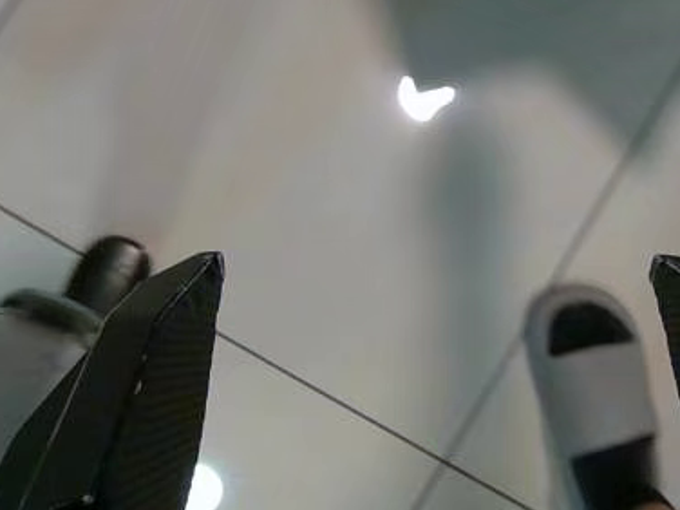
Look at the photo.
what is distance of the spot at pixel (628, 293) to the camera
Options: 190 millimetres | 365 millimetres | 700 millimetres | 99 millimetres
700 millimetres
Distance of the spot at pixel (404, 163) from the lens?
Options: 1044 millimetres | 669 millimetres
669 millimetres
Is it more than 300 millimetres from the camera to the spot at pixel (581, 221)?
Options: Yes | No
Yes
